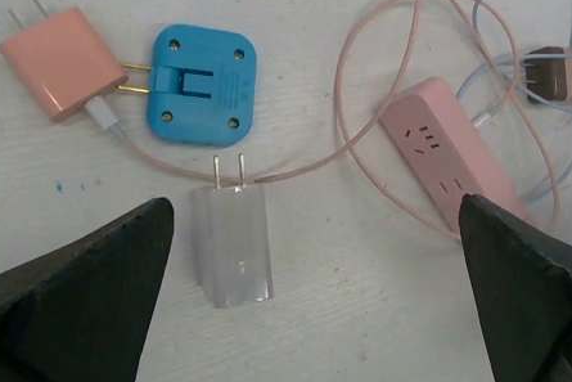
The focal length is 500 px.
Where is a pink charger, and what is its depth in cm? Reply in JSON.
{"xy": [55, 62], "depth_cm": 23.9}
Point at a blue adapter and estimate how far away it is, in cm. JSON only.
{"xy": [198, 80], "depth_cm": 27.4}
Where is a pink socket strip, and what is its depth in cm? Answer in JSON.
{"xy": [440, 156], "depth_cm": 30.9}
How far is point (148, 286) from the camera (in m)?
0.13
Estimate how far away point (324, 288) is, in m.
0.30
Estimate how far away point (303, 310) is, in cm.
29.6
